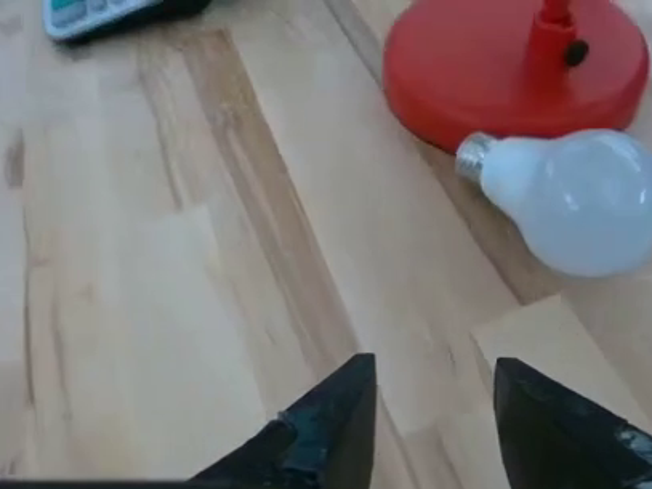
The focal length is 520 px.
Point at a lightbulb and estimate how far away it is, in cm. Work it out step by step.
Position in the image: (575, 185)
Edges: (561, 139), (565, 272)
Apparent size = sqrt((565 - 561)^2 + (272 - 139)^2) = 133 px
True size: about 5.6 cm
Depth = focal length * true size / apparent size = 520 * 5.6 / 133 = 21.9 cm
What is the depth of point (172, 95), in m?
0.315
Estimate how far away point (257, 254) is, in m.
0.244
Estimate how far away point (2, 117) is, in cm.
31.2
